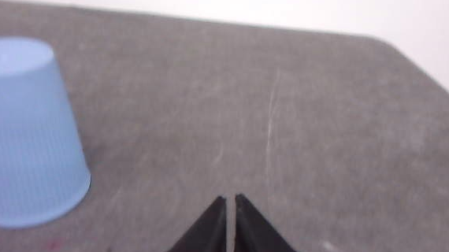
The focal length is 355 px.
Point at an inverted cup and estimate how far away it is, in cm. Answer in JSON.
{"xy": [21, 132], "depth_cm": 22.0}
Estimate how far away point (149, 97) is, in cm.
41.5
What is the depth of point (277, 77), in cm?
51.0
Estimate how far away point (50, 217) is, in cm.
25.3
